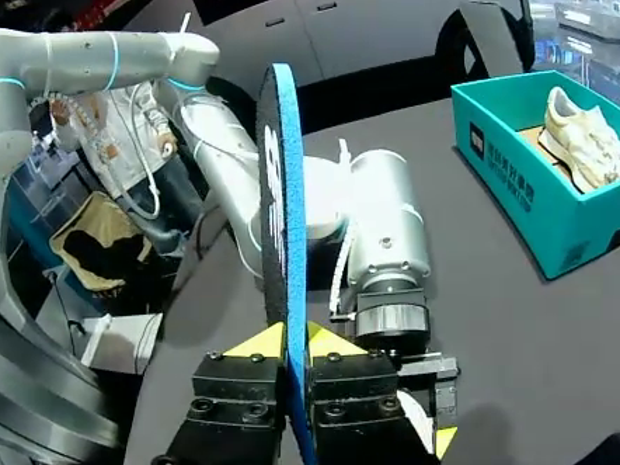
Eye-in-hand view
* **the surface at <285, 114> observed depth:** 0.093 m
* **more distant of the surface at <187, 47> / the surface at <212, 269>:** the surface at <212, 269>
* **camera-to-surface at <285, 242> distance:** 0.101 m
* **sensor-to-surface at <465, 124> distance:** 0.478 m
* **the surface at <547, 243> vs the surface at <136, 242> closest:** the surface at <547, 243>
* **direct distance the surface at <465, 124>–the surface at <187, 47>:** 0.527 m
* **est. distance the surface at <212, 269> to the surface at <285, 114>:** 0.498 m
